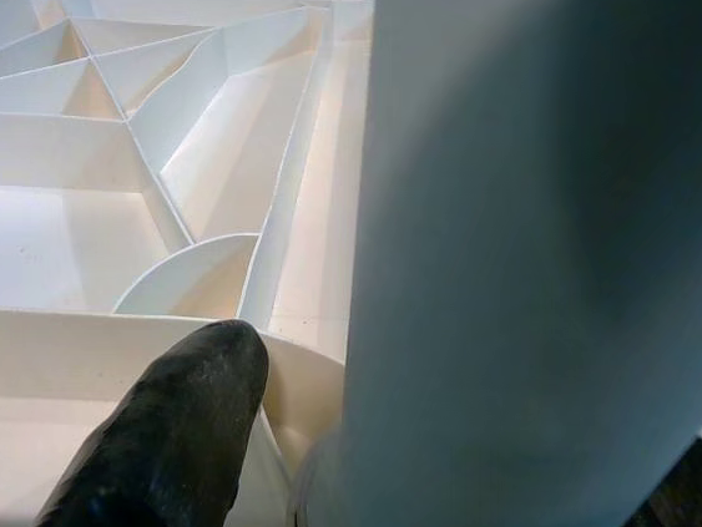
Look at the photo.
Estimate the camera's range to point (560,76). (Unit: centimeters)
About 6.4 centimeters
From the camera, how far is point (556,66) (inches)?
About 2.5 inches
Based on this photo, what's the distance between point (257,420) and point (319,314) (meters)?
About 0.055 meters
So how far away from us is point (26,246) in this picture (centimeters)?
About 18.2 centimeters
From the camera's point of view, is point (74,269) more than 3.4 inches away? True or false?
True
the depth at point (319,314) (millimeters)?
About 146 millimeters
